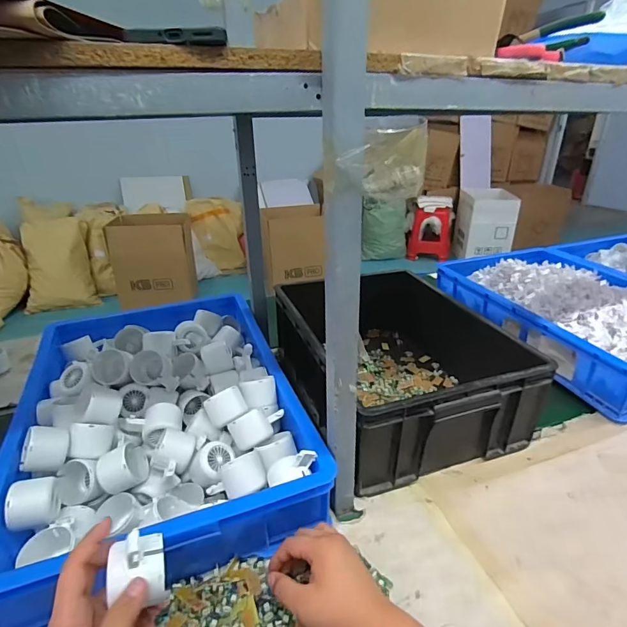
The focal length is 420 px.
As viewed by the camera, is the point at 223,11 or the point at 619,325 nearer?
the point at 223,11

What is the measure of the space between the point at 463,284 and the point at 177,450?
849mm

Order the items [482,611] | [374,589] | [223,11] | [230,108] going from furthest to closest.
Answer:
[223,11] → [482,611] → [374,589] → [230,108]

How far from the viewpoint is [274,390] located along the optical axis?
2.231 feet

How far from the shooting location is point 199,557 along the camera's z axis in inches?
21.79

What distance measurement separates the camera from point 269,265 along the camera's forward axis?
872 millimetres

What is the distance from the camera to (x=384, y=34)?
1.298ft

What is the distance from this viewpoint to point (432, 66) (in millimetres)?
398

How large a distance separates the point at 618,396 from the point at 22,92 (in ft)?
3.15

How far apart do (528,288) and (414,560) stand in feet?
2.51

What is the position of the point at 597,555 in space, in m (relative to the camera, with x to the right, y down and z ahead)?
(0.379, 0.323, 0.554)

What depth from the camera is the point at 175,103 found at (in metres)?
0.34

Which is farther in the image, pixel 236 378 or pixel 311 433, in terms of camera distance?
pixel 236 378

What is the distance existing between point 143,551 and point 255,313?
0.57 meters

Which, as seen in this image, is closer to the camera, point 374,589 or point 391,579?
point 374,589

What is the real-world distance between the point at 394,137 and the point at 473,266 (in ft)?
3.17

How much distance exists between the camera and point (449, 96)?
41.7 centimetres

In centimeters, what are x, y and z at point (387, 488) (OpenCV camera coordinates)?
(11.4, 27.1, 64.2)

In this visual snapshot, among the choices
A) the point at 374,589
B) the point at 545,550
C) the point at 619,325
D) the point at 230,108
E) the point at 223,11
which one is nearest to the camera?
the point at 230,108

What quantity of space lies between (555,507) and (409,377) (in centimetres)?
34.6

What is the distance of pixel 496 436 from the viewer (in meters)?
0.68

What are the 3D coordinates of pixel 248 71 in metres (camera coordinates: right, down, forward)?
(-0.055, -0.202, 0.347)

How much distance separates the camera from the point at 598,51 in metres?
0.54
